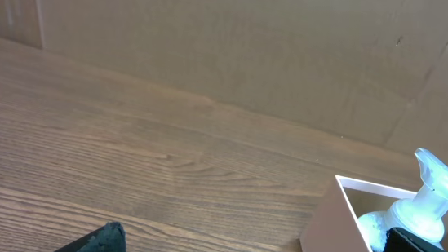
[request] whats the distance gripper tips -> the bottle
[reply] 7 in
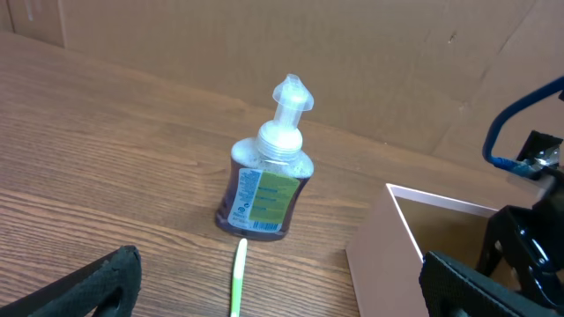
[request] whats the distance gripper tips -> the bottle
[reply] 6 in
